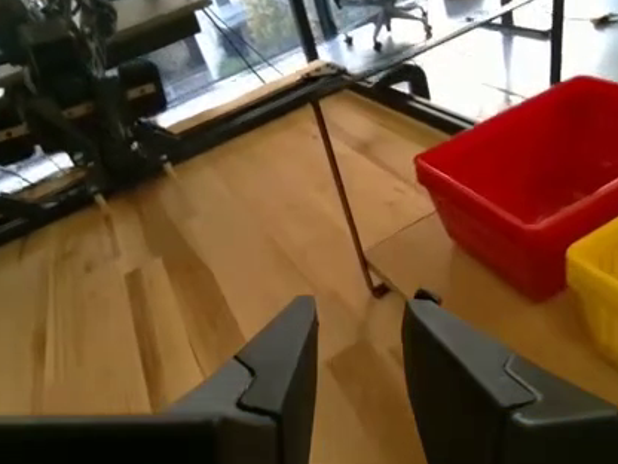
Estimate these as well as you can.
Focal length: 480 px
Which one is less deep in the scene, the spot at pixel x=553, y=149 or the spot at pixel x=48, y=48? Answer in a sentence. For the spot at pixel x=553, y=149 versus the spot at pixel x=48, y=48, closer to the camera is the spot at pixel x=553, y=149.
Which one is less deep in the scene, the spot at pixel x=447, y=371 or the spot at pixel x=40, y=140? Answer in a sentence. For the spot at pixel x=447, y=371 versus the spot at pixel x=40, y=140, closer to the camera is the spot at pixel x=447, y=371.
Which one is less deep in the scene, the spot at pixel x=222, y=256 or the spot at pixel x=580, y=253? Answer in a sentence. For the spot at pixel x=222, y=256 versus the spot at pixel x=580, y=253, closer to the camera is the spot at pixel x=580, y=253.
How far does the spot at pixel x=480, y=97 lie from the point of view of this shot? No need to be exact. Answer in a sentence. The camera is separated from the spot at pixel x=480, y=97 by 278 cm.
